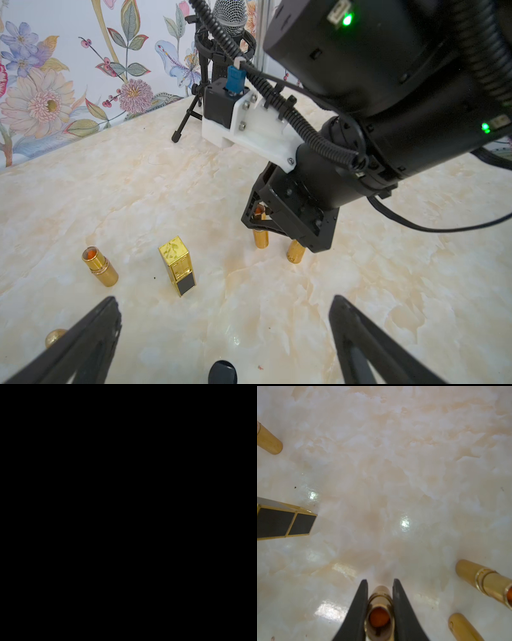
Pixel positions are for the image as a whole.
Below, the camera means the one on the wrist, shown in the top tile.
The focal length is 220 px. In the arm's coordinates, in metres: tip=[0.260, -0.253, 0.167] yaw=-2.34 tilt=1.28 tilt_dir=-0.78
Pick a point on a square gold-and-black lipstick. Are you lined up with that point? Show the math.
Square gold-and-black lipstick: pixel (177, 266)
Going straight down, the gripper lands at: (225, 357)
Error right in the picture ≈ -0.047 m
Error up in the picture ≈ 0.070 m
Picture right, in the arm's axes = (cos(yaw), sin(yaw)) = (cos(-2.34), sin(-2.34)) = (-0.696, -0.718)
Picture up, in the arm's axes = (-sin(yaw), cos(yaw)) = (0.718, -0.696)
Move = error right * picture right + error up * picture up = -0.047 * (-0.696, -0.718) + 0.070 * (0.718, -0.696) = (0.083, -0.015) m
Target = tip + move = (0.260, -0.253) + (0.083, -0.015) = (0.343, -0.268) m
Distance to move = sqrt(0.083^2 + (-0.015)^2) = 0.084 m
Lined up (within 0.02 m)? 0.084 >= 0.02, so no
